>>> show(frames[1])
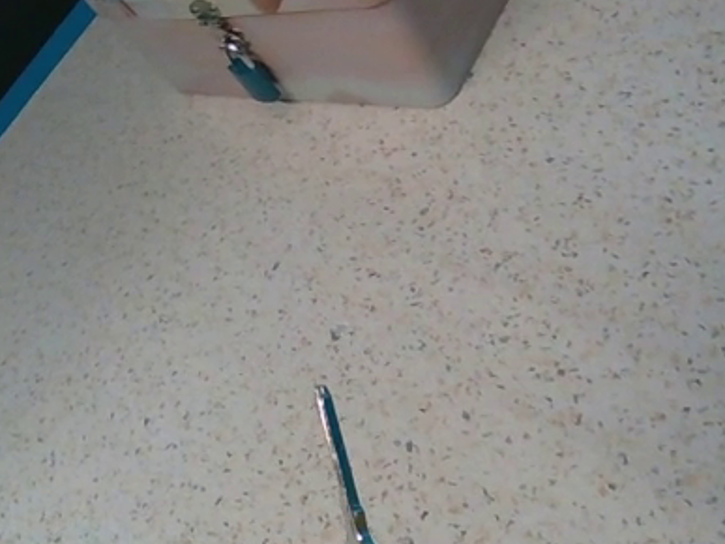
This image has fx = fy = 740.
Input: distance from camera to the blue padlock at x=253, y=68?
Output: 424 mm.
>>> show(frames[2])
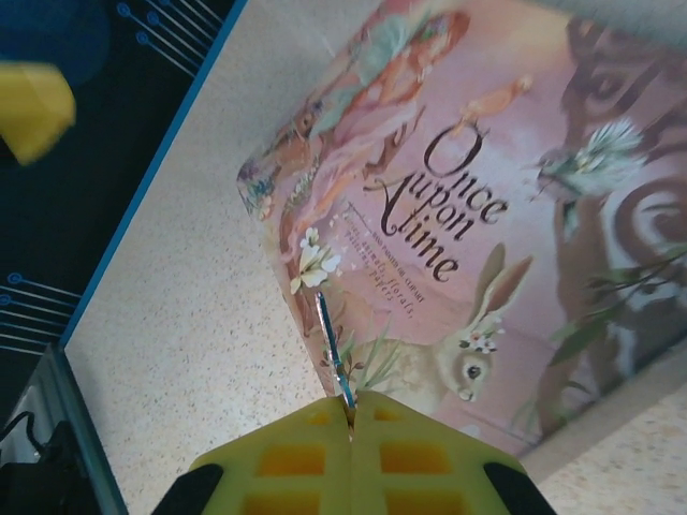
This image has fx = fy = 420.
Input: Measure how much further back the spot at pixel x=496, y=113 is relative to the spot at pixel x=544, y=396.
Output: 48 mm.
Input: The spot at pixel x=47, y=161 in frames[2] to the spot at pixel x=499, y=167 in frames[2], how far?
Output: 708 mm.
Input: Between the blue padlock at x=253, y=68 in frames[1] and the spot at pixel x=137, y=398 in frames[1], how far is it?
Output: 194 mm.
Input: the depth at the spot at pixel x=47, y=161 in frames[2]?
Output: 635 mm.
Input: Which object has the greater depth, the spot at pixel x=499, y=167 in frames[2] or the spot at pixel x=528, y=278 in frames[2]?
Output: The spot at pixel x=499, y=167 in frames[2].
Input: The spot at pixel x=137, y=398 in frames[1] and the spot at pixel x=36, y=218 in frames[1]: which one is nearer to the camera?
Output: The spot at pixel x=137, y=398 in frames[1].
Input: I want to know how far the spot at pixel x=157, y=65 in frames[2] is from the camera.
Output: 697 mm.
